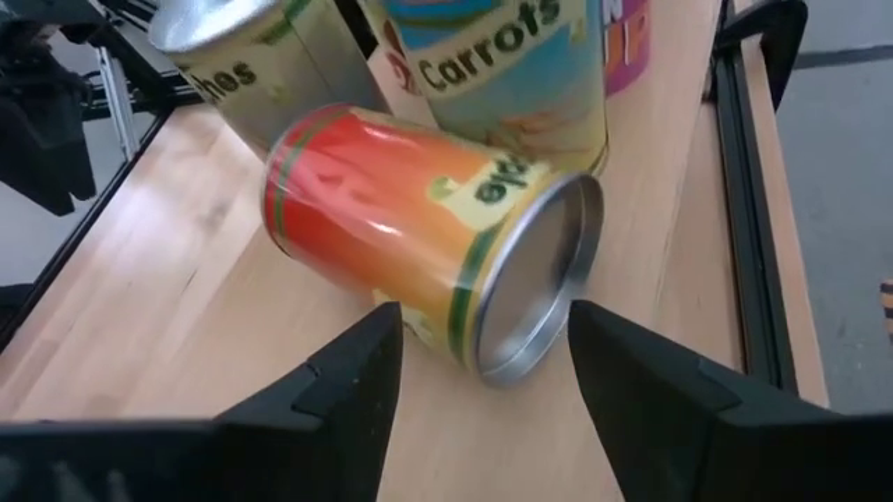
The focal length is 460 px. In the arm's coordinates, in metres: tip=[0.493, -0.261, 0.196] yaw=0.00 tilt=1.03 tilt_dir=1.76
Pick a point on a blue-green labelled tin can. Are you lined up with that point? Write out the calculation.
Blue-green labelled tin can: at (504, 56)
Going straight down, the gripper lands at: (524, 397)
Error right in the picture ≈ 0.015 m (measured in the arm's xy plane; from this camera angle, the point appears left of the landing spot)
Error up in the picture ≈ 0.074 m
Picture right, in the arm's axes = (cos(yaw), sin(yaw)) = (cos(0.00), sin(0.00)) = (1.000, 0.000)
Picture up, in the arm's axes = (-sin(yaw), cos(yaw)) = (0.000, 1.000)
Move = error right × picture right + error up × picture up = 0.015 × (1.000, 0.000) + 0.074 × (0.000, 1.000) = (0.015, 0.074) m
Target = tip + move = (0.493, -0.261) + (0.015, 0.074) = (0.508, -0.187) m
Length of the move = √(0.015² + 0.074²) = 0.076 m
Lined up (within 0.02 m)? 0.076 ≥ 0.02, so no
